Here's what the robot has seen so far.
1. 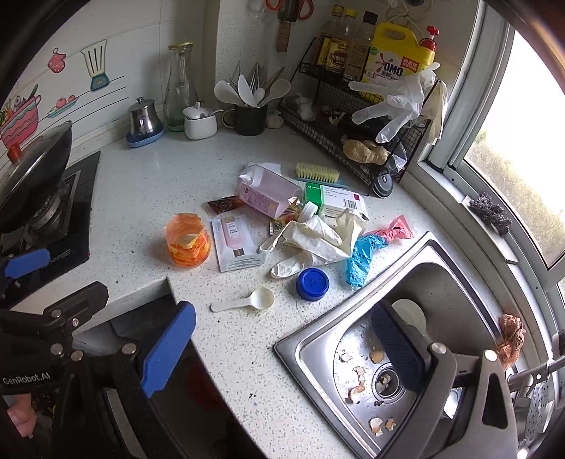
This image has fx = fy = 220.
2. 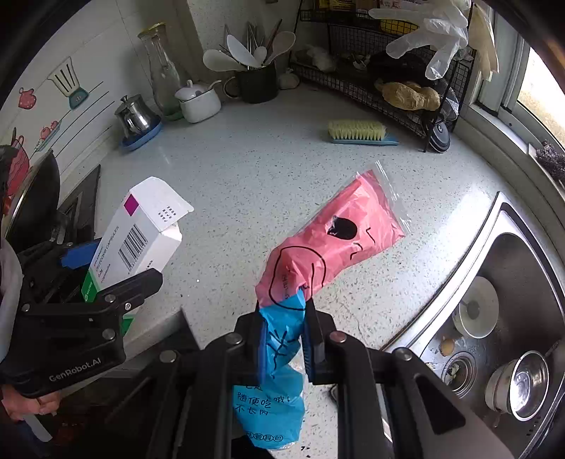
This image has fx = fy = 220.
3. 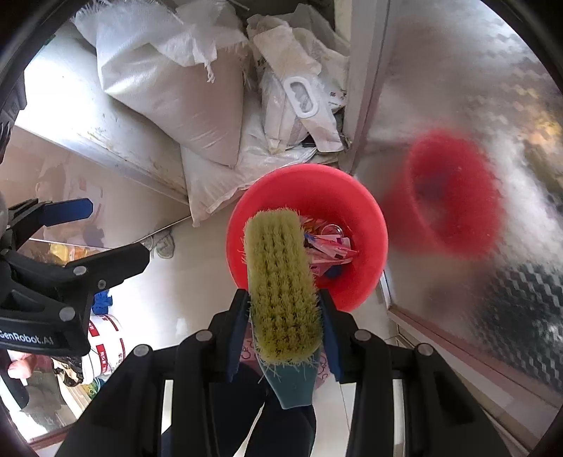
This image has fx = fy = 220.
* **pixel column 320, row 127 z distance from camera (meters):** 0.328
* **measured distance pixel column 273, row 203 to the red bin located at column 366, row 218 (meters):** 0.150
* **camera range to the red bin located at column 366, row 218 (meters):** 0.312
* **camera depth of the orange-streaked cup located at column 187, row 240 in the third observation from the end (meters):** 0.250
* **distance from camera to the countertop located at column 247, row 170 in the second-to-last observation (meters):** 0.310
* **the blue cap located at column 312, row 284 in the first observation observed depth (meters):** 0.284
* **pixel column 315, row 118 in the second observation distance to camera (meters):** 0.354
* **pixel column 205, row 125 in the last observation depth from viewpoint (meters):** 0.301
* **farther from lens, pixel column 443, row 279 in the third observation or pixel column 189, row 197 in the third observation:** pixel column 189, row 197 in the third observation
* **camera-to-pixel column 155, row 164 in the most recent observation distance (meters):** 0.326
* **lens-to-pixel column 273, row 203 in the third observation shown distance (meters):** 0.350
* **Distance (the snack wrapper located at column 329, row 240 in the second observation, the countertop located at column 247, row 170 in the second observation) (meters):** 0.244
